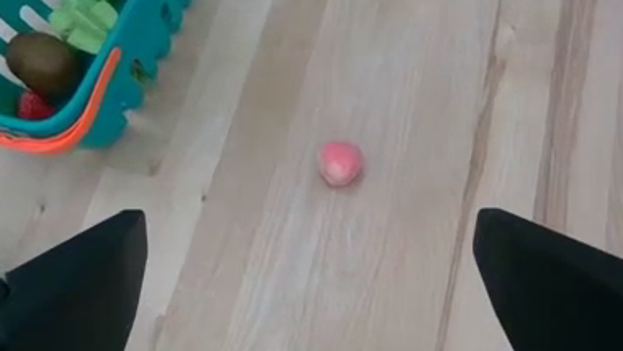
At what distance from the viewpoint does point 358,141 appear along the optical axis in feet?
1.360

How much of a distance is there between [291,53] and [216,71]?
0.066m

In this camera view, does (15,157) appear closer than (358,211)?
No

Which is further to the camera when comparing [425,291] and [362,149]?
[362,149]

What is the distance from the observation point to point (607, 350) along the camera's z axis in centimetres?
7.7

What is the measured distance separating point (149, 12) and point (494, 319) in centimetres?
32.5

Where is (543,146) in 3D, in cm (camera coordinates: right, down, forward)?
(16.8, -2.2, 40.0)

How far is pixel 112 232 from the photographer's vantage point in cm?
9.1

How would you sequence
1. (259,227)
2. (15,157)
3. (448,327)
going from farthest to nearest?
(15,157) → (259,227) → (448,327)

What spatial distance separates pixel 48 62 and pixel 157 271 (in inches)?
7.58

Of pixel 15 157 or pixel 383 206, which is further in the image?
pixel 15 157

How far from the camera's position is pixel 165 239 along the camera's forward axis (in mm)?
404

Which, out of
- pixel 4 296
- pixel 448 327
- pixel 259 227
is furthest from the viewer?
pixel 259 227

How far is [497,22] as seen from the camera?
0.435 metres

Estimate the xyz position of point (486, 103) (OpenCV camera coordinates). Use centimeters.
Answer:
(13.3, -5.6, 41.5)

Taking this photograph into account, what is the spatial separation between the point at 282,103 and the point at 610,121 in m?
0.244

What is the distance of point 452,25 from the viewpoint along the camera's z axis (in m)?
0.437

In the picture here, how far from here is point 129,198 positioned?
417 mm

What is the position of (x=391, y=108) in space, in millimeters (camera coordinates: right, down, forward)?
(62, -53, 420)

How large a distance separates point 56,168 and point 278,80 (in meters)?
0.202

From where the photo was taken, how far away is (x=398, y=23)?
44.3cm

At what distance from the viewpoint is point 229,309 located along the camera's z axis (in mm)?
385

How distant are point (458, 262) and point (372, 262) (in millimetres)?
59
